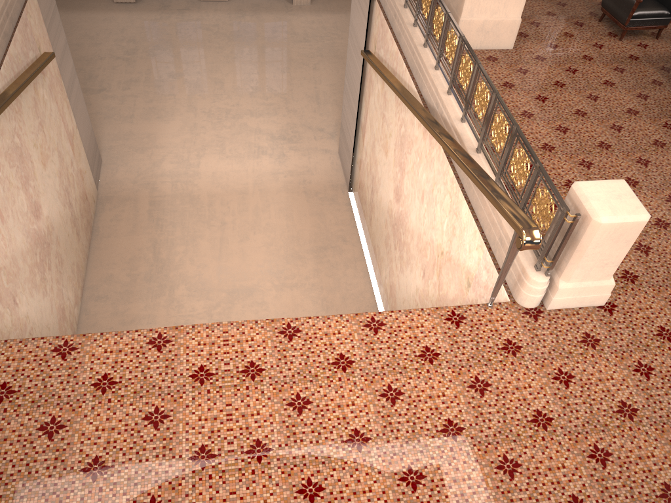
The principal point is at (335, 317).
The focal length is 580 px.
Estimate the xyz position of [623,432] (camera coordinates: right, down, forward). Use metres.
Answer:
(1.73, 0.69, 3.48)

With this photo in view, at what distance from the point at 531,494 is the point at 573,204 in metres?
1.81

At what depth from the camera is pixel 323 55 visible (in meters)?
12.1

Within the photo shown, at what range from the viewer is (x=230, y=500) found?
10.0ft

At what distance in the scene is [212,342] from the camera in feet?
12.1

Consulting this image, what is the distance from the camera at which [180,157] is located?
9.62 metres

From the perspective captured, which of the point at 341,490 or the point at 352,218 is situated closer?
the point at 341,490

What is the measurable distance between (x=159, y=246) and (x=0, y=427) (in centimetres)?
539

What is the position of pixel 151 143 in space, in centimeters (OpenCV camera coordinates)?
(-312, -296, 980)

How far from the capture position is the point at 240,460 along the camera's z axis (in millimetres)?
3197

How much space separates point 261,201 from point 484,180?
5646mm

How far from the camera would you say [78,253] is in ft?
24.9

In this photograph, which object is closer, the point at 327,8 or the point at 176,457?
the point at 176,457

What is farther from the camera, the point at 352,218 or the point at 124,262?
the point at 352,218

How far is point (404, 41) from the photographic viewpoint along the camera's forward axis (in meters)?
6.17

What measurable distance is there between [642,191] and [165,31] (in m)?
10.8

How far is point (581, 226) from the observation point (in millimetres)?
3606

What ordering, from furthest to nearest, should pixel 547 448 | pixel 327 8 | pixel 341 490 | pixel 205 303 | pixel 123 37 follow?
pixel 327 8
pixel 123 37
pixel 205 303
pixel 547 448
pixel 341 490

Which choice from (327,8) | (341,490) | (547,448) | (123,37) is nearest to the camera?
(341,490)

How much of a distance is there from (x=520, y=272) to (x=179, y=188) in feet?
21.6

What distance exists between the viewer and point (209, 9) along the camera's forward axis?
42.8 feet

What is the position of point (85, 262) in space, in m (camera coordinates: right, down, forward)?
(-3.43, -0.76, 7.92)

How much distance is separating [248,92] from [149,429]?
30.1 feet
